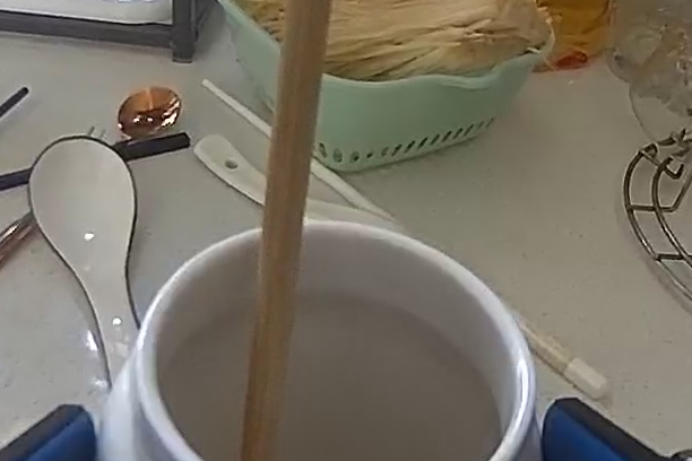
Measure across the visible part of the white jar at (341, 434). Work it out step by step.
Actual size ≈ 6.2 cm
Opposite edges: (98, 439), (540, 430)
Size in the image = √((540 − 98)² + (439 − 430)²) = 442 px
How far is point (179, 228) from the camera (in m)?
0.343
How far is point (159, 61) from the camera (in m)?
0.443
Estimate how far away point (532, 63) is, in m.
0.356
